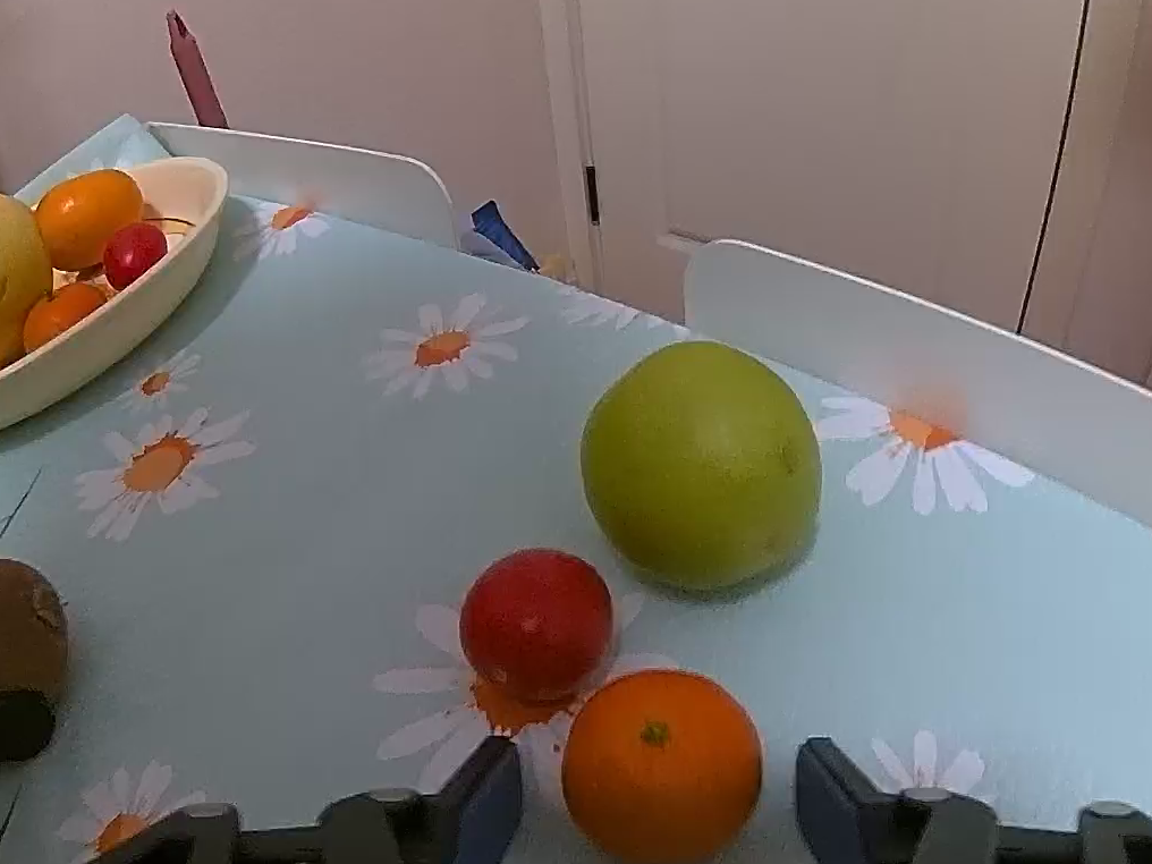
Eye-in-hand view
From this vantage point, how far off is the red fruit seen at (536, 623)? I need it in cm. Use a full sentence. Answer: In this image, the depth of the red fruit seen at (536, 623) is roughly 16.6 centimetres.
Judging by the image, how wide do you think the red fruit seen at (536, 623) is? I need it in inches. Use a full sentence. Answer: The real width of the red fruit seen at (536, 623) is roughly 1.2 inches.
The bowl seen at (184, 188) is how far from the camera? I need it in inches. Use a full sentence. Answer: The depth of the bowl seen at (184, 188) is 13.3 inches.
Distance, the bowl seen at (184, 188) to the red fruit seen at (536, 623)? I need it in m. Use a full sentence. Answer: A straight line from the bowl seen at (184, 188) to the red fruit seen at (536, 623) would be 0.327 metres long.
